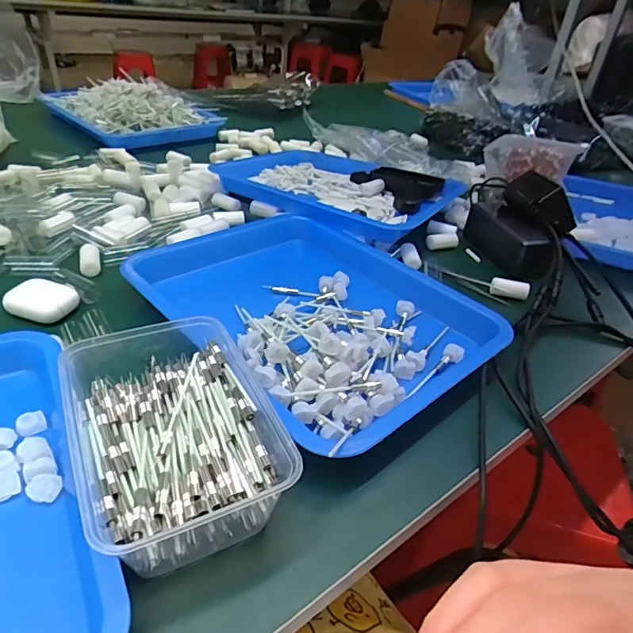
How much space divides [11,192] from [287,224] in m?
0.35

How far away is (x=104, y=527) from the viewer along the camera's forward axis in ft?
0.81

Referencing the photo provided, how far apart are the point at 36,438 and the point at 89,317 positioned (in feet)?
0.45

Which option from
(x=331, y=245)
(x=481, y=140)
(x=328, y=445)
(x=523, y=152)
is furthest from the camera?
(x=481, y=140)

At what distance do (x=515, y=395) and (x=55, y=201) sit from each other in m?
0.60

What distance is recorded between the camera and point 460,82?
1133 mm

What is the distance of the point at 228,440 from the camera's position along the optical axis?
0.30m

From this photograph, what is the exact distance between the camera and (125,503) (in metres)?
0.27

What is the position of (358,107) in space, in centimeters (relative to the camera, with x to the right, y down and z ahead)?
(15.7, -78.8, 180.3)

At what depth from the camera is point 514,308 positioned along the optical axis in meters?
0.53

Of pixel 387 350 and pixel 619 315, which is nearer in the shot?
pixel 387 350

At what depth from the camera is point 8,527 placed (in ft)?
0.93

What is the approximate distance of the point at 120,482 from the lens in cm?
27.9

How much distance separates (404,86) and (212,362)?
50.60 inches

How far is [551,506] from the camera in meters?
0.62

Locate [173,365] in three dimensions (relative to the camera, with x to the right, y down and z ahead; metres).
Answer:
(-0.108, 0.037, 0.361)

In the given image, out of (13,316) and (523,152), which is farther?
(523,152)

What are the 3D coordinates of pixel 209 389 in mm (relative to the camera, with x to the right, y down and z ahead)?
(-74, 51, 332)

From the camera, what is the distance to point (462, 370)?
0.42 m

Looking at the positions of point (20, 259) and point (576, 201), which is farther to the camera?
point (576, 201)

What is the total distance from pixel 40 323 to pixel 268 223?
0.940 feet

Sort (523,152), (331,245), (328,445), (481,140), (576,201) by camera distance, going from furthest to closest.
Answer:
1. (481,140)
2. (576,201)
3. (523,152)
4. (331,245)
5. (328,445)

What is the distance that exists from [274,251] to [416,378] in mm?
262
